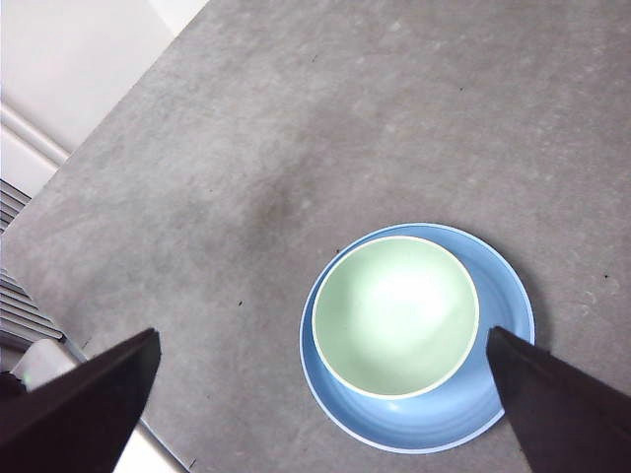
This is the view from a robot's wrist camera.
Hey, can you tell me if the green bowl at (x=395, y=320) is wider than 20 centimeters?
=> No
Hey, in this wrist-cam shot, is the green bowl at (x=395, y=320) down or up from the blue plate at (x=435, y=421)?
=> Up
